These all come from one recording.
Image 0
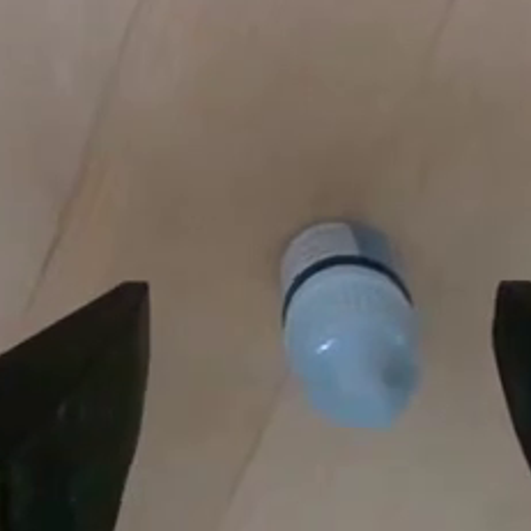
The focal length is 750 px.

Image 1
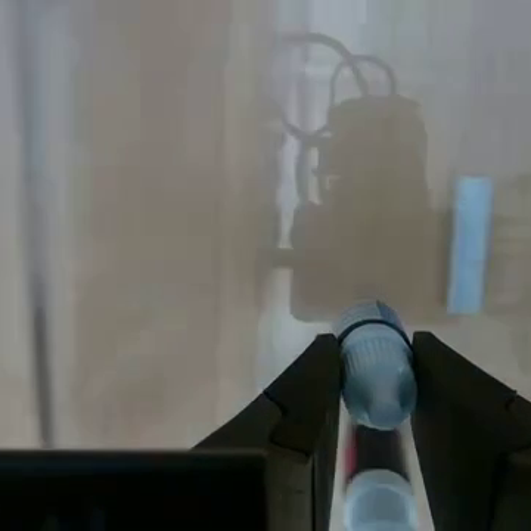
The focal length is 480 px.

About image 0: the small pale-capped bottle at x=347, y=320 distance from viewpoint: 10.1 cm
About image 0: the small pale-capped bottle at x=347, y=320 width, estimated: 1.9 cm
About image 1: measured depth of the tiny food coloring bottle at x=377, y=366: 9.3 cm
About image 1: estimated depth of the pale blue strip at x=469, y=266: 14.0 cm
